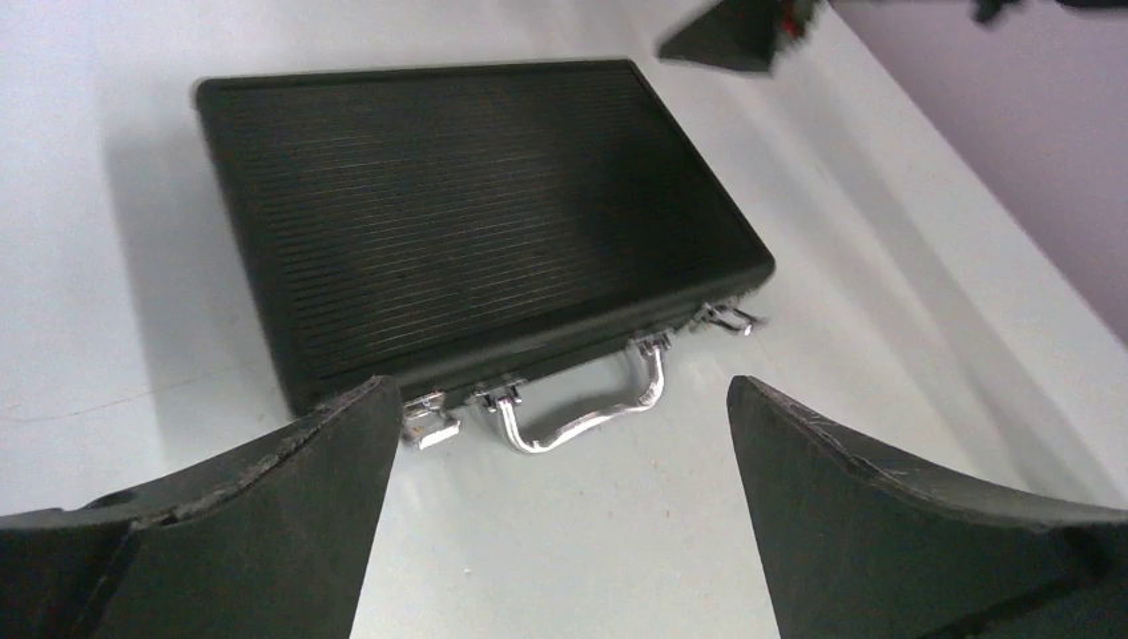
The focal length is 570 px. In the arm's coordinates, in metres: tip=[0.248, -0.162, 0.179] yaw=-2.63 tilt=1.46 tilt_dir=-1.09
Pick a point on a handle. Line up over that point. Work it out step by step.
Handle: pixel (499, 400)
Where the gripper would land: (457, 531)
Gap right in the image ~ 0.010 m
Gap up in the image ~ 0.059 m
Image right, in the arm's axes = (cos(yaw), sin(yaw)) = (cos(-2.63), sin(-2.63)) = (-0.872, -0.490)
Image up, in the arm's axes = (-sin(yaw), cos(yaw)) = (0.490, -0.872)
Move = gap right * image right + gap up * image up = 0.010 * (-0.872, -0.490) + 0.059 * (0.490, -0.872) = (0.020, -0.056) m
Target = tip + move = (0.248, -0.162) + (0.020, -0.056) = (0.268, -0.218) m
Distance to move = sqrt(0.020**2 + (-0.056)**2) = 0.059 m
Lined up to begin with (within 0.02 m)? 0.059 >= 0.02, so no
